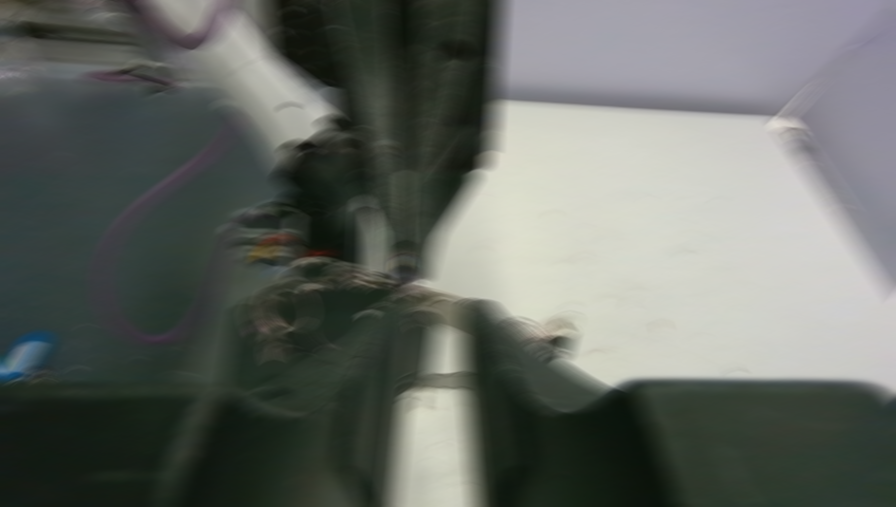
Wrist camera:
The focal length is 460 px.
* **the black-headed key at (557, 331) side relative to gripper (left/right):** right
